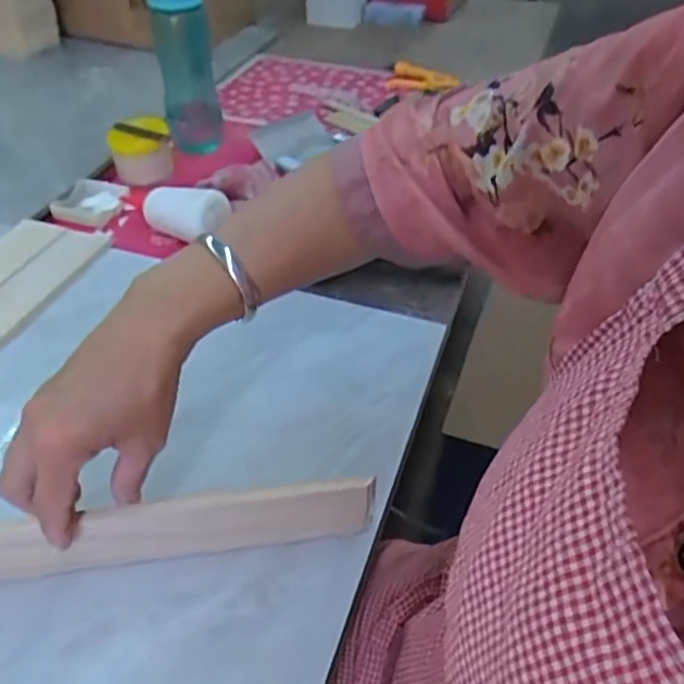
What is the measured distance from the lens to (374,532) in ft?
1.514

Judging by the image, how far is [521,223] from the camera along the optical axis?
35.6cm

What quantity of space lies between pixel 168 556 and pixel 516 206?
1.042 ft

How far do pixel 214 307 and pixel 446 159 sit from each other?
0.164 meters

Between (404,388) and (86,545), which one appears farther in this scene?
(404,388)

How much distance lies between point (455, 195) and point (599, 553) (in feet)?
0.829

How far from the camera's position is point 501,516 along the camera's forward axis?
235mm

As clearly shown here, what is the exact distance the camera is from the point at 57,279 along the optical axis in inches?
26.89

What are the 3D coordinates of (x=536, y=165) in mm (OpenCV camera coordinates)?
(100, -90, 328)

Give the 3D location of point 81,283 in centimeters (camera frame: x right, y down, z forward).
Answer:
(-26.5, -5.9, 65.4)

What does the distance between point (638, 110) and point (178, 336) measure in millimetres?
259

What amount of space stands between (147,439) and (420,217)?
20.7 cm

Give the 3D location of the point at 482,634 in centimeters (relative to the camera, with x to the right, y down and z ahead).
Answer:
(4.8, 10.1, 22.1)

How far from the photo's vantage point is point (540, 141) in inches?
12.59

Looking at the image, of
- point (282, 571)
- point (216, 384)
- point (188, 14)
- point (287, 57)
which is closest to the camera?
point (282, 571)

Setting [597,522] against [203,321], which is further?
[203,321]

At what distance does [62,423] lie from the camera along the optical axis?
0.343 meters

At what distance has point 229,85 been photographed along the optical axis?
110.9 cm

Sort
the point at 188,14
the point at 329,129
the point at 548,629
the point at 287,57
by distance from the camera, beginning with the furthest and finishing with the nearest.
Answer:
the point at 287,57 → the point at 329,129 → the point at 188,14 → the point at 548,629

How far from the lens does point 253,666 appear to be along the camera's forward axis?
0.392m

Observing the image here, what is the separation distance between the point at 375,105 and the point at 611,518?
993mm

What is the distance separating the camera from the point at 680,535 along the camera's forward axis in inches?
7.95

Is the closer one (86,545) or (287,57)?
(86,545)
